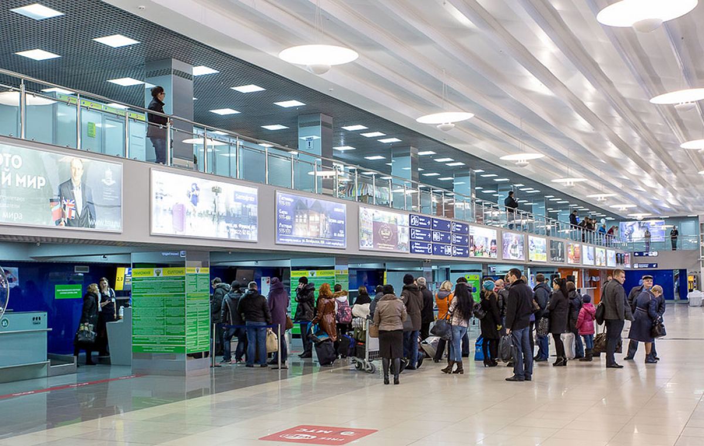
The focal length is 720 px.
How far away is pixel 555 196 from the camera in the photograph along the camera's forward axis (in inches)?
1459

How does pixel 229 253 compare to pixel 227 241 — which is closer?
pixel 227 241

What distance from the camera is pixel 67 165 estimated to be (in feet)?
30.2

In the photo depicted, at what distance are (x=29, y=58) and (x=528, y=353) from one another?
417 inches

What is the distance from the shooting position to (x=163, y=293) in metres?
12.3

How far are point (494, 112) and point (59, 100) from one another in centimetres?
1186

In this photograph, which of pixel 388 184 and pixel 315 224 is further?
pixel 388 184

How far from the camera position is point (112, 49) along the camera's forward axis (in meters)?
13.0

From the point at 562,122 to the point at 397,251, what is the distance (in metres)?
6.71

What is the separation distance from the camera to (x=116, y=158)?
32.6 ft

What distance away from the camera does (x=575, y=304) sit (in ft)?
44.3

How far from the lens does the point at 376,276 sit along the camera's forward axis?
83.1 feet

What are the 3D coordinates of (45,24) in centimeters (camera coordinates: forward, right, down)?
(1177, -499, -322)

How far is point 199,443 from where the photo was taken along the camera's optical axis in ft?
22.2

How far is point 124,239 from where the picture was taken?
395 inches

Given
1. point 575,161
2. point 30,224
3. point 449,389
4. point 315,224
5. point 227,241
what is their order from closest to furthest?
1. point 30,224
2. point 449,389
3. point 227,241
4. point 315,224
5. point 575,161

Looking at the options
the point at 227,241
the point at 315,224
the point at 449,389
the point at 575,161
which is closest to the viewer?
the point at 449,389

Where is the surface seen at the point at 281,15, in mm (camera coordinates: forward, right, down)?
(12227, -1185, -3505)

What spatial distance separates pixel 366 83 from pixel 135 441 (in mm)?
11015

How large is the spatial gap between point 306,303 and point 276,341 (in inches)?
53.0

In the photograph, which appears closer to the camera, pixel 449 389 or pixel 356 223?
pixel 449 389

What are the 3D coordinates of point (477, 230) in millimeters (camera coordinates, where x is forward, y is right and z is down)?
(23172, 4012, 235)

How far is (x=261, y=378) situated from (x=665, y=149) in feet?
61.7
